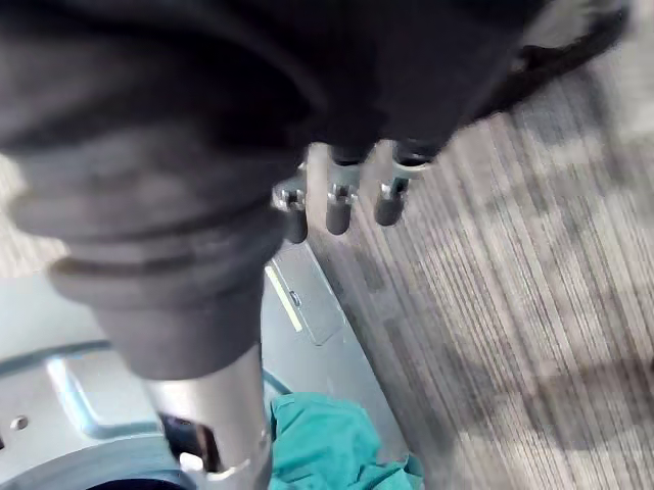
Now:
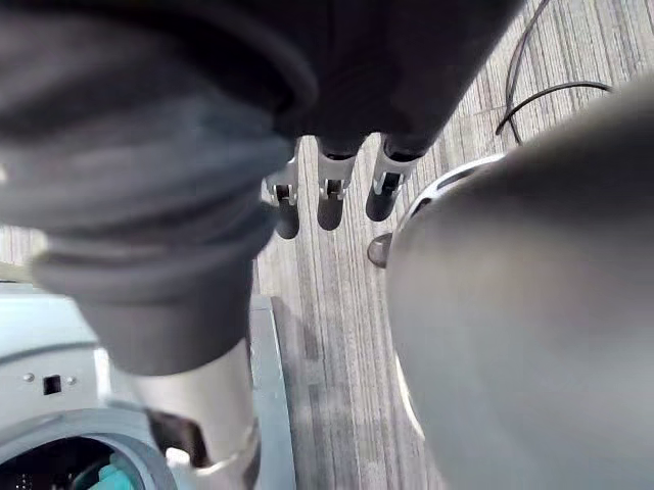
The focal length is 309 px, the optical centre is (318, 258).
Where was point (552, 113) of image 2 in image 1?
out of view
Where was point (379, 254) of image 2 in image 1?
hidden
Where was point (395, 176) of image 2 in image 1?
on the gripper
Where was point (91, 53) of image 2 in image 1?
on the gripper
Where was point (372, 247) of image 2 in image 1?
hidden
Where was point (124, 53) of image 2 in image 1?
on the gripper
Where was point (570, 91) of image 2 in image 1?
out of view
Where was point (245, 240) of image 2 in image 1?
on the gripper
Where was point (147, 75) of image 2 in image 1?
on the gripper
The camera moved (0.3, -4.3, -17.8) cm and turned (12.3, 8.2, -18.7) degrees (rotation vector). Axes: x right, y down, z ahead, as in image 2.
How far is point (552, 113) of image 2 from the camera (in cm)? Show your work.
Match in image 1: out of view, so can't triangulate
Estimated depth: about 52.7 cm
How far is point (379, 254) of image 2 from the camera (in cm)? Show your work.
Match in image 1: hidden, so can't triangulate
Estimated depth: about 60.3 cm
